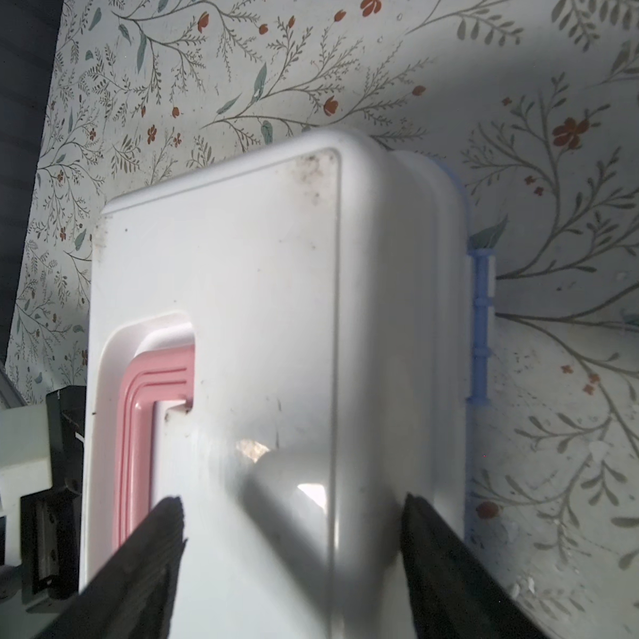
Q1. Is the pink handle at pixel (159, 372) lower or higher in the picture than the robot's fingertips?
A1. higher

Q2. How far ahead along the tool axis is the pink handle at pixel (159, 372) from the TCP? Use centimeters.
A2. 5.3 cm

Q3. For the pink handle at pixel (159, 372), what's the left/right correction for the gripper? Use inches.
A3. left 2.0 in

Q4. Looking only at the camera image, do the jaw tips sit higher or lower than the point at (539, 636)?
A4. higher

